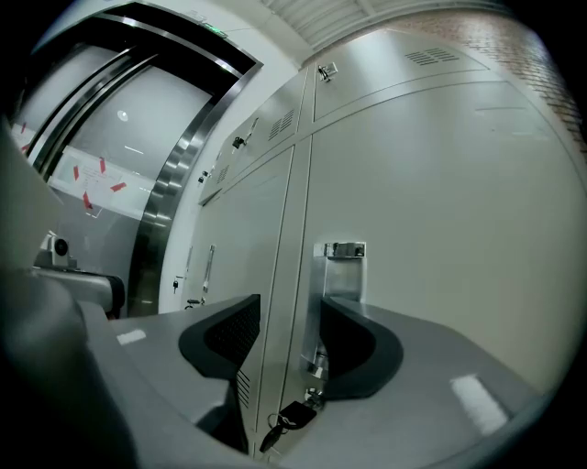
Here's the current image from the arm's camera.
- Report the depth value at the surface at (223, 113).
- 696mm
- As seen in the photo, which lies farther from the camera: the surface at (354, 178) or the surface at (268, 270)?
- The surface at (268, 270)
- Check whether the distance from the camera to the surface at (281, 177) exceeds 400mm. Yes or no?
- No
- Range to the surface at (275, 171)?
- 198mm
